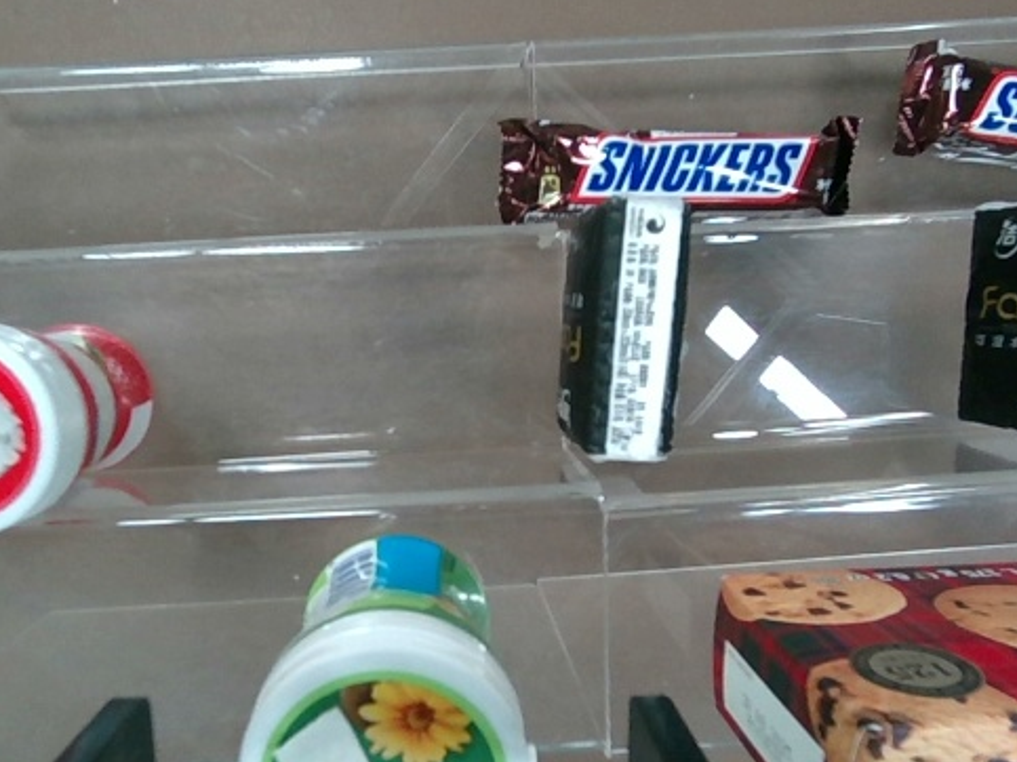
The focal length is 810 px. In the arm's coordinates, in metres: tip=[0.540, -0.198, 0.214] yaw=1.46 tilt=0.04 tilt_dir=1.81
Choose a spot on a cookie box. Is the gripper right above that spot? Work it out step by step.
Cookie box: pixel (910, 699)
Going straight down, the gripper lands at: (394, 707)
Error right in the image ≈ 0.102 m
Error up in the image ≈ -0.003 m
Image right, in the arm's axes = (cos(yaw), sin(yaw)) = (cos(1.46), sin(1.46)) = (0.111, 0.994)
Image up, in the arm's axes = (-sin(yaw), cos(yaw)) = (-0.994, 0.111)
Move = error right × image right + error up × image up = 0.102 × (0.111, 0.994) + (-0.003) × (-0.994, 0.111) = (0.014, 0.101) m
New position = tip + move = (0.540, -0.198) + (0.014, 0.101) = (0.554, -0.097) m
Length of the move = √(0.014² + 0.101²) = 0.102 m
Lined up (within 0.02 m)? 0.102 ≥ 0.02, so no
